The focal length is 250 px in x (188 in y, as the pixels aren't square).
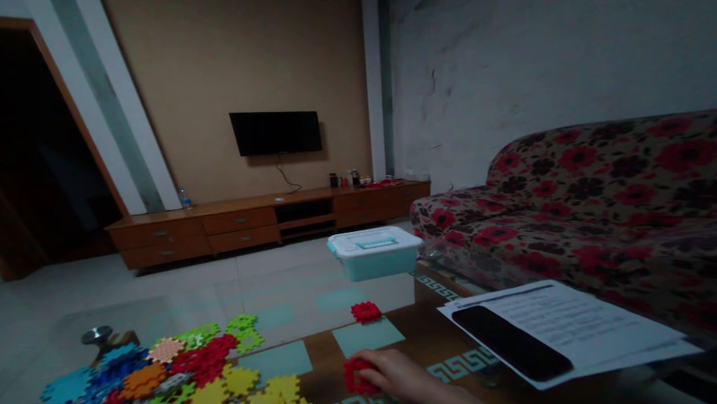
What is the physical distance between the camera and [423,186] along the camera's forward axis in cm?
242.9

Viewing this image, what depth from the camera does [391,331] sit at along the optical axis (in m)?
0.48

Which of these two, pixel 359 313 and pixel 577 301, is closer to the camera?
pixel 359 313

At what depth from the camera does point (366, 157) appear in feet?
8.93

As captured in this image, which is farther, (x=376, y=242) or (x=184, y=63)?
(x=184, y=63)

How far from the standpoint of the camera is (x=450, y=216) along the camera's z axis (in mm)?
1275

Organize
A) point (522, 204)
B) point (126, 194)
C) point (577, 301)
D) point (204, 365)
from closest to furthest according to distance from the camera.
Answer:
1. point (204, 365)
2. point (577, 301)
3. point (522, 204)
4. point (126, 194)

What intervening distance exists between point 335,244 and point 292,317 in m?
0.28

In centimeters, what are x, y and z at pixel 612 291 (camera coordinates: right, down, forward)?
(78.7, 37.3, 84.7)

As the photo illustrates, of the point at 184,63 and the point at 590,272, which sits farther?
the point at 184,63

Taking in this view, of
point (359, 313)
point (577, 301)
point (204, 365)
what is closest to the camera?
point (204, 365)

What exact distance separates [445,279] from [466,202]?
2.478ft

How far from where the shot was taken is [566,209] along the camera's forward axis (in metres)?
1.43

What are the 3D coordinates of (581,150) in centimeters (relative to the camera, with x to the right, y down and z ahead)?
(108.0, -32.6, 138.5)

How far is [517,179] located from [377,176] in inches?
55.03

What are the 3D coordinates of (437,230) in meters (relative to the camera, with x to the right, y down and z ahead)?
(0.403, 0.196, 1.322)

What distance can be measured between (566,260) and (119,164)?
2579mm

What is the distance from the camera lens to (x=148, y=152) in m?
1.65

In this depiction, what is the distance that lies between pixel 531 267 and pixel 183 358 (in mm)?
1140

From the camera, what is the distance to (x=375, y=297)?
975mm

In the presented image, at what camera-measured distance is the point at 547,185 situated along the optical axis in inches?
59.67

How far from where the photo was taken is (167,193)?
182.7cm

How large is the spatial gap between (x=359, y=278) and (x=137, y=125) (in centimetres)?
200.3
